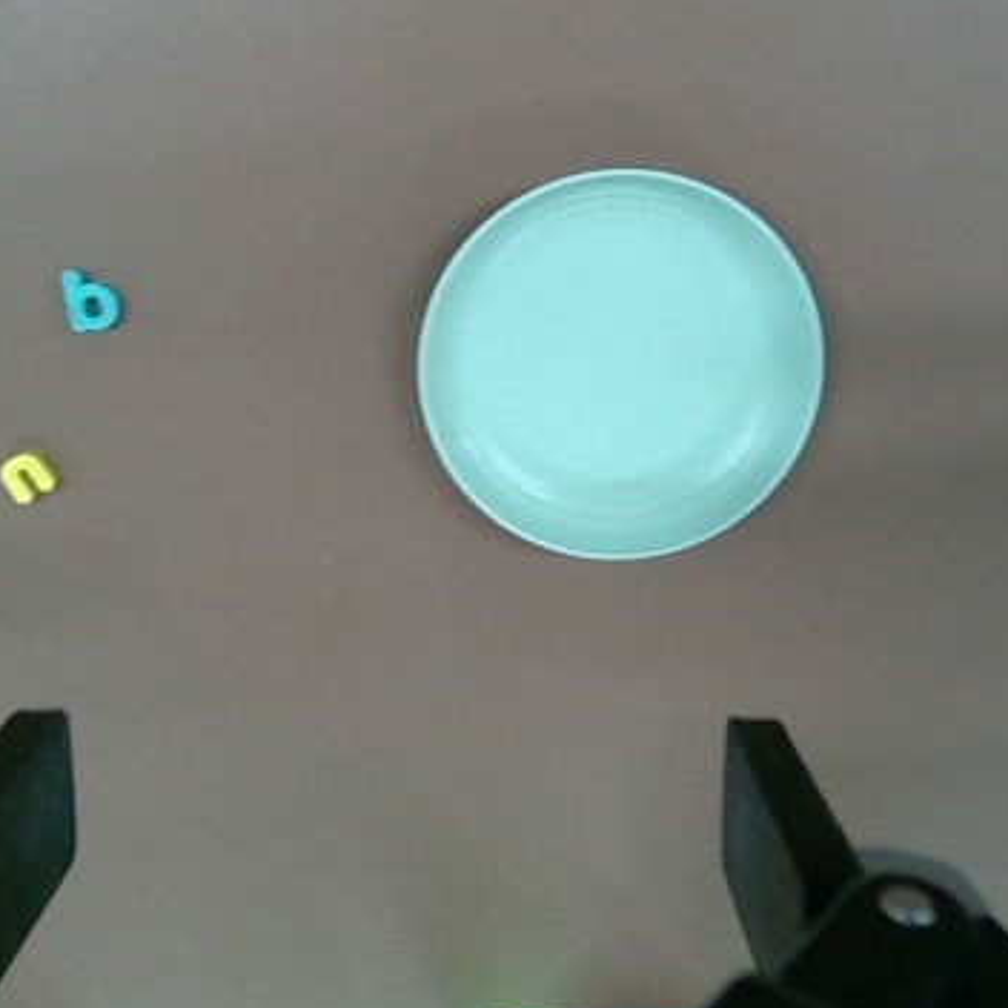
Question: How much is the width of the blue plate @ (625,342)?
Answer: Approx. 19.9 cm

